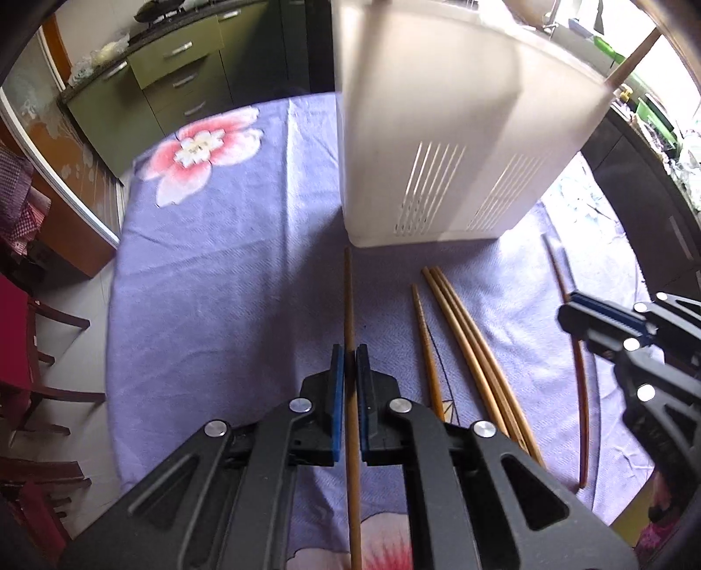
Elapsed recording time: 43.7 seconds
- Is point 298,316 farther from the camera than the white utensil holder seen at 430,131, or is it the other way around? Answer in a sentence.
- Point 298,316 is the farther one.
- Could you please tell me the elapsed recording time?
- The elapsed recording time is 43.7 seconds.
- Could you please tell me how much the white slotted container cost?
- Its price can't be told from the photo.
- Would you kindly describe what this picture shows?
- A black gripper is over a cloth-covered table with several thin wooden sticks and a white slotted container, with kitchen cabinets in the background.
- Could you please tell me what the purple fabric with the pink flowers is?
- It is a cloth covering the table.
